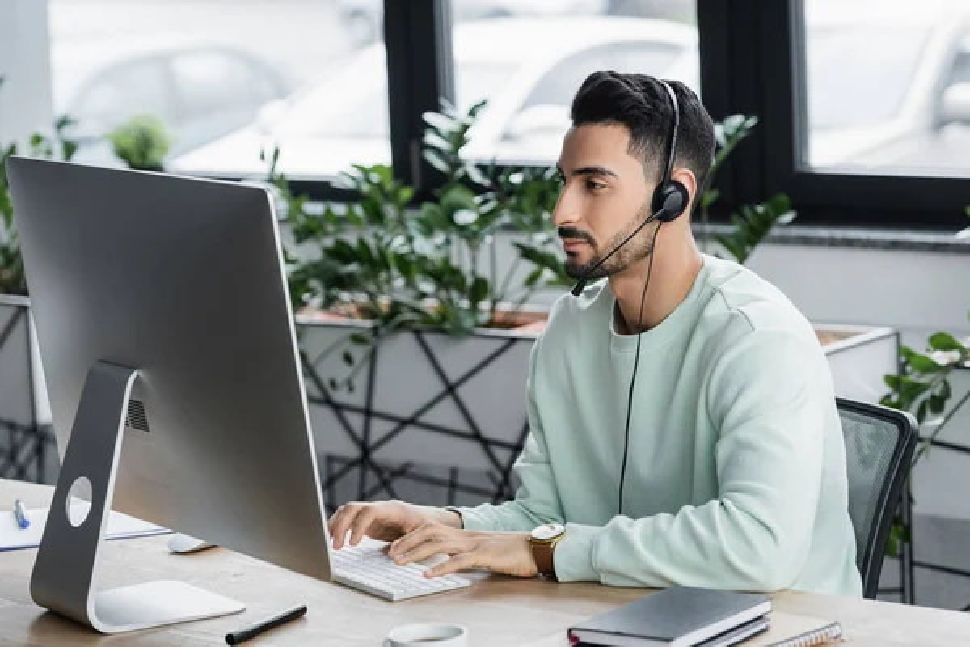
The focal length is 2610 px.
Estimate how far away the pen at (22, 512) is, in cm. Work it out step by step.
Opposite edges: (16, 498), (26, 528)
Actual span across the view ≈ 4.1 cm
Span in the image = √((26 − 16)² + (528 − 498)²) = 32 px
Distance from the camera = focal length × actual span ÷ span in the image = 2610 × 4.1 ÷ 32 = 334.4 cm
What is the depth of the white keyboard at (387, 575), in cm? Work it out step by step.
Opposite edges: (330, 549), (461, 588)
Actual span across the view ≈ 15.1 cm
Span in the image = √((461 − 330)² + (588 − 549)²) = 137 px
Distance from the camera = focal length × actual span ÷ span in the image = 2610 × 15.1 ÷ 137 = 287.7 cm
